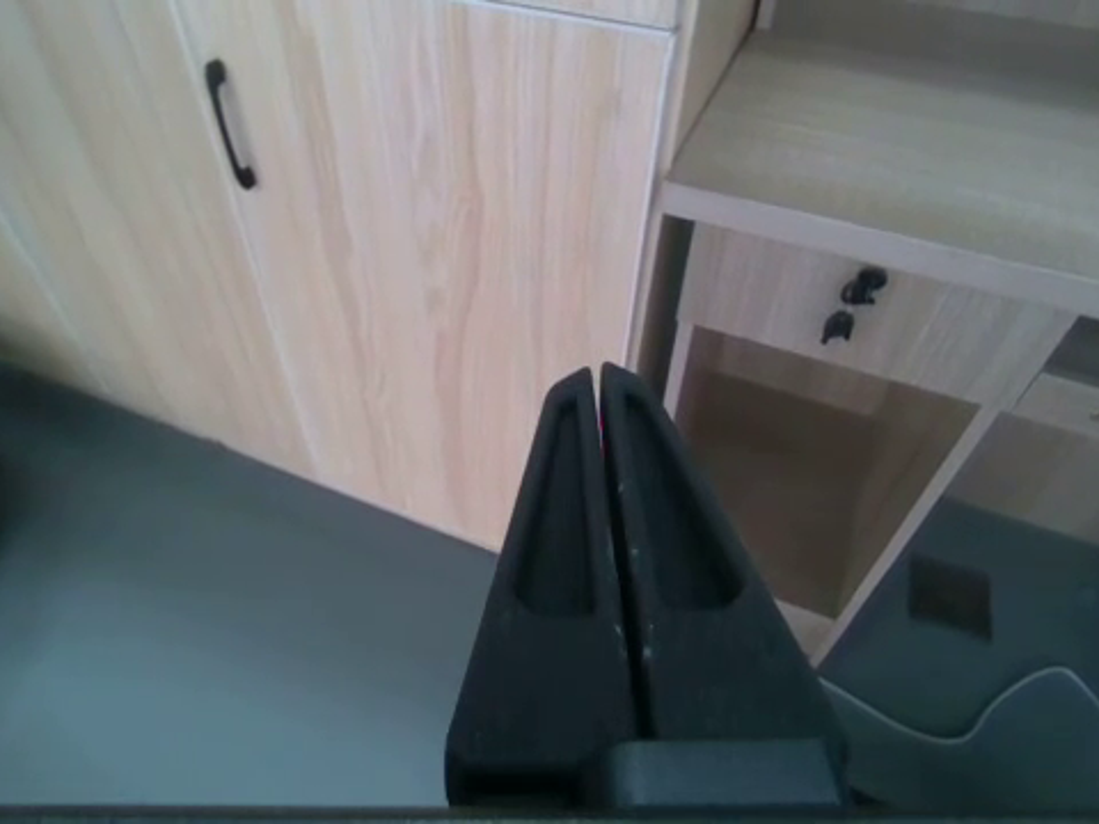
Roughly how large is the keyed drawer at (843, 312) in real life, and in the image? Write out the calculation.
Physical size ≈ 24.8 cm
Opposite edges: (687, 273), (1042, 362)
Size in the image = √((1042 - 687)² + (362 - 273)²) = 366 px
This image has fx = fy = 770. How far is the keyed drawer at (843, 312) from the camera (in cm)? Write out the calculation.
Depth = focal length × physical size / size in the image = 770 × 24.8 / 366 = 52.2 cm
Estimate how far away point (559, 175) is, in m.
0.549
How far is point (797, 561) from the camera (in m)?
0.898
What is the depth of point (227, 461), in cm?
108.6
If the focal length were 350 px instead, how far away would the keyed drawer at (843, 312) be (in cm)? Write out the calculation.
Depth = focal length × physical size / size in the image = 350 × 24.8 / 366 = 23.7 cm
